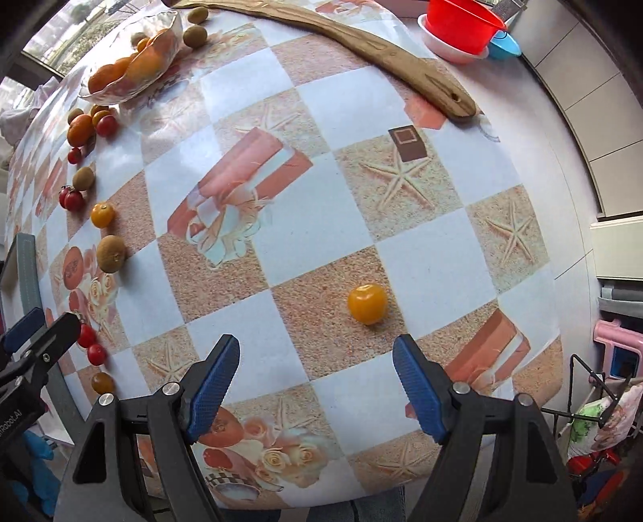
How much deeper does pixel <177, 99> sit in the image than pixel <427, 93>? Roughly is fine. Answer in a sentence. Answer: From the camera, pixel <177, 99> is more distant than pixel <427, 93> by 22 millimeters.
Along the viewing direction, how far away is pixel <305, 105>? Roughly is fine. Answer in a sentence. Answer: From where the picture was taken, pixel <305, 105> is about 140 millimeters away.
Please report the distance between the lens and pixel <142, 130>. Roughly is fine. Answer in a sentence. Answer: Relative to the camera, pixel <142, 130> sits at a depth of 149 millimeters.
Roughly how far is pixel <263, 185> from pixel <250, 322> in the actual scene? Roughly is fine. Answer in a sentence. Answer: The Euclidean distance from pixel <263, 185> to pixel <250, 322> measures 84 millimeters.
How far off is pixel <250, 322> from whoever took this picture? Roughly is fine. Answer in a sentence. Answer: Pixel <250, 322> is at a depth of 145 millimeters.
the depth at pixel <263, 185>? Roughly is fine. Answer in a sentence. Answer: The camera is separated from pixel <263, 185> by 142 millimeters.
Camera-to-pixel <480, 364> range? Roughly is fine. Answer in a sentence. Answer: The camera's distance to pixel <480, 364> comes out to 130 millimeters.
